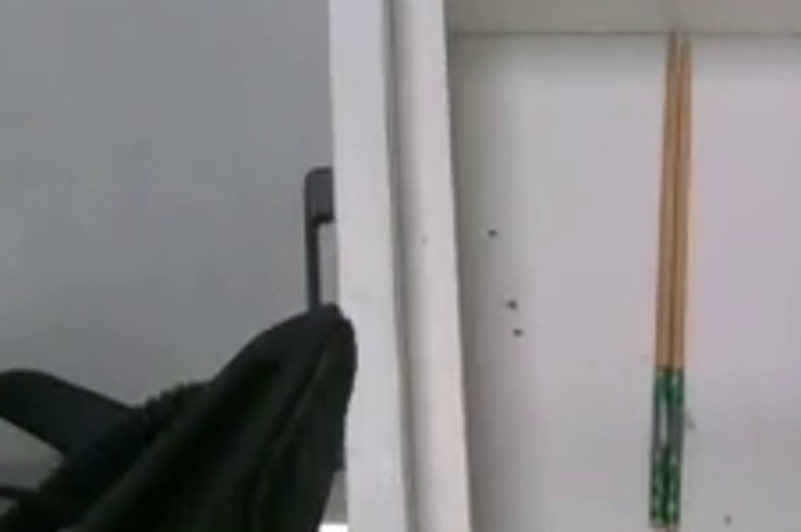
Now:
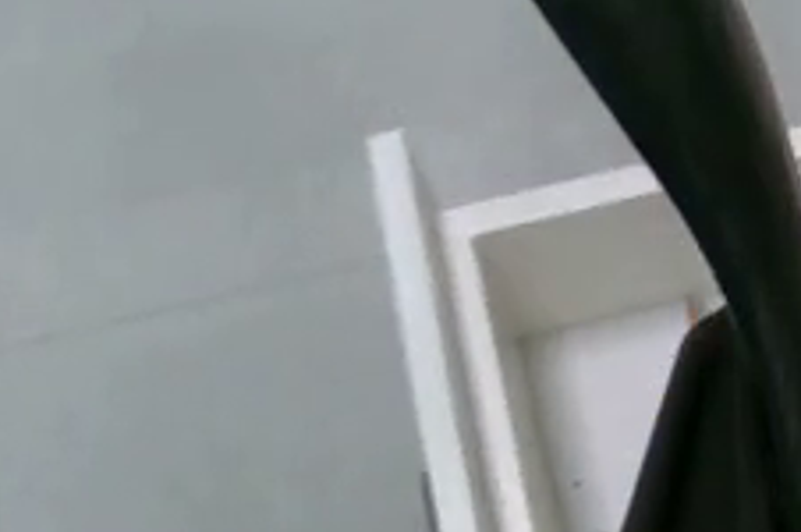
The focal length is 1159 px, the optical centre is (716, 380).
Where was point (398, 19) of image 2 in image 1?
out of view
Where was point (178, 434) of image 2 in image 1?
out of view
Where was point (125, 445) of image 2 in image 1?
out of view
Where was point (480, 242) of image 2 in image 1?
out of view
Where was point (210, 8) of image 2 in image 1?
out of view
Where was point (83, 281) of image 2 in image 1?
out of view
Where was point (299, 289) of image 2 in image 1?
out of view
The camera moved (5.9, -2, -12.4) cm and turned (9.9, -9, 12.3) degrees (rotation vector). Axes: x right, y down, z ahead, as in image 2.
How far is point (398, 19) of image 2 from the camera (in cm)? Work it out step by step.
In image 1: out of view, so can't triangulate
Estimated depth: about 119.3 cm
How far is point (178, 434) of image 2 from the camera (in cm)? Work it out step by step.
In image 1: out of view, so can't triangulate
Estimated depth: about 107.3 cm
